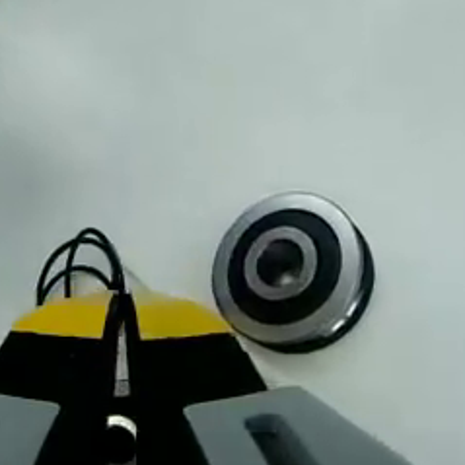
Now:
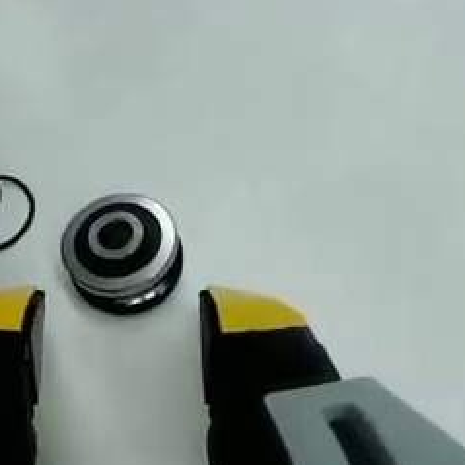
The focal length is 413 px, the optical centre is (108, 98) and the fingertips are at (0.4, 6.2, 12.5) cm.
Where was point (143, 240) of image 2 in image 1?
[318, 257]
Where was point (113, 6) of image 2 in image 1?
out of view
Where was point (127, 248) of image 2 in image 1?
[303, 276]
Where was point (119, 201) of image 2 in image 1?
[262, 214]
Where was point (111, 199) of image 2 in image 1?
[251, 216]
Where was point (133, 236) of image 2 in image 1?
[303, 256]
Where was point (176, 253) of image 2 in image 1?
[362, 252]
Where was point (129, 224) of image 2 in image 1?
[291, 242]
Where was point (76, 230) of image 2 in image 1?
[226, 276]
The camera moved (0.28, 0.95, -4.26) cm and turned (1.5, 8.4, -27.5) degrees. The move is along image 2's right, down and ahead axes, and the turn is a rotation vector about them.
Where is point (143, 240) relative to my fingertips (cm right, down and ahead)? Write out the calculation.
Match in image 1: (318, 257)
Lens distortion: too large to triangulate
Depth ≈ 13.6 cm
Right of the camera ≈ 1.2 cm
Down from the camera ≈ 4.9 cm
From the fingertips = (right, down, depth) - fingertips = (1.2, 4.9, 13.6) - (0.4, 6.2, 12.5) = (0.8, -1.3, 1.1) cm
Between the fingers? maybe
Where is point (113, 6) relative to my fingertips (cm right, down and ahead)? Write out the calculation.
Match in image 1: out of view, so can't triangulate
Depth ≈ 33.0 cm
Right of the camera = (x - centre x) × depth / focal length = (113 - 108) × 33.0 / 413 = 0.4 cm
Down from the camera = (y - centre y) × depth / focal length = (6 - 98) × 33.0 / 413 = -7.4 cm
From the fingertips = (right, down, depth) - fingertips = (0.4, -7.4, 33.0) - (0.4, 6.2, 12.5) = (0.0, -13.6, 20.5) cm
Between the fingers? no
